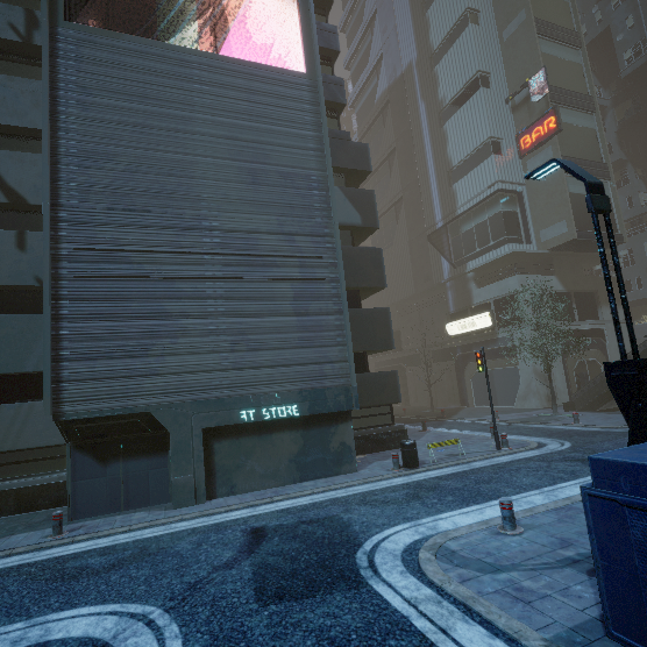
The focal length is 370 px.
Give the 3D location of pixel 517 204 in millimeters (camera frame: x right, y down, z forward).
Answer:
(15903, -9726, 32016)

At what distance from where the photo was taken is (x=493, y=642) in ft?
13.8

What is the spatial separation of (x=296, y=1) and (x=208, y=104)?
8.08m

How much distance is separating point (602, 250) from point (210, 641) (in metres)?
8.31

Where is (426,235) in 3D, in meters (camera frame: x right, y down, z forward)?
(10.40, -8.82, 38.94)

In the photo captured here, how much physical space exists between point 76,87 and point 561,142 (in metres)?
32.9

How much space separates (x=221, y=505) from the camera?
1021 cm

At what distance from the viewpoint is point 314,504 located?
9.78 metres

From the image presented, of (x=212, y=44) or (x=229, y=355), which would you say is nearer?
(x=229, y=355)

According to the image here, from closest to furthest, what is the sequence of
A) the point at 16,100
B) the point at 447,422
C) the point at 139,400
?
1. the point at 139,400
2. the point at 16,100
3. the point at 447,422

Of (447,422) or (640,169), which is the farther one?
(640,169)

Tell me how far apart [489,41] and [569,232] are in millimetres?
18575

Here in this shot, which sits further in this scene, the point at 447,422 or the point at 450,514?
the point at 447,422

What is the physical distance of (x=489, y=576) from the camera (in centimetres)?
559

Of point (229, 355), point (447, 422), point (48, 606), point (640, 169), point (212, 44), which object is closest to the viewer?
point (48, 606)

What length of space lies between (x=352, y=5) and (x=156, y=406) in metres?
62.0

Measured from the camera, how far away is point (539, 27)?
105 ft

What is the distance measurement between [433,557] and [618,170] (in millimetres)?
52056

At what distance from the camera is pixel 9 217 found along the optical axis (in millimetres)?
13185

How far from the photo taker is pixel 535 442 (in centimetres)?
1536

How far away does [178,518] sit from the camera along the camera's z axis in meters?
9.47

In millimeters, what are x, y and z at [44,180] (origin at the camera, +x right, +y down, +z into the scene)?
(-8051, -4082, 10594)

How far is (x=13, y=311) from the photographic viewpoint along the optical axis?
12.6m
